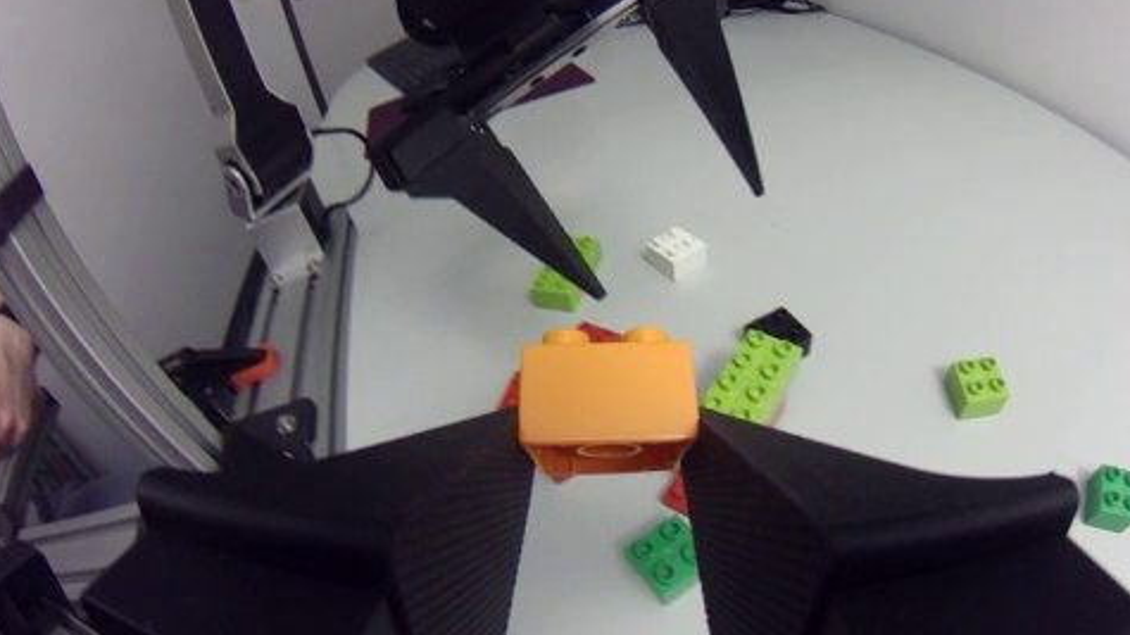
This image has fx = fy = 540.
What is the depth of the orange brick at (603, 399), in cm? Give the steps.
True size ≈ 3.3 cm
Endpoints: (518, 408), (695, 390)
Size in pixels = sqrt((695 - 518)^2 + (408 - 390)^2) = 178 px
Depth = focal length * true size / size in pixels = 540 * 3.3 / 178 = 10.0 cm
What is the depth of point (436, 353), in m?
0.376
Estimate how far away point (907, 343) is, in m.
0.317
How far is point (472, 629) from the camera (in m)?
0.061
